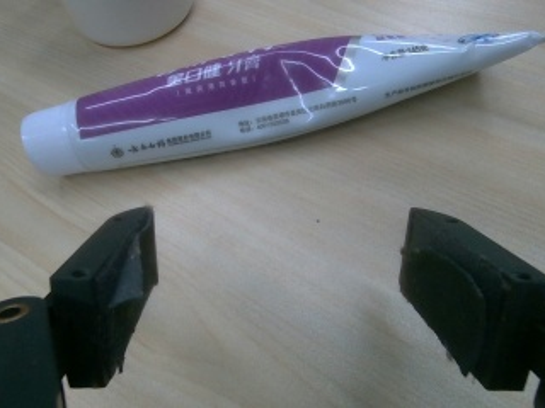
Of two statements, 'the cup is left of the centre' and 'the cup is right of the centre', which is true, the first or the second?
the first
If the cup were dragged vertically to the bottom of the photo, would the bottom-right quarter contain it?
no
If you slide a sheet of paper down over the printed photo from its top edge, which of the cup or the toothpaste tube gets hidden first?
the cup
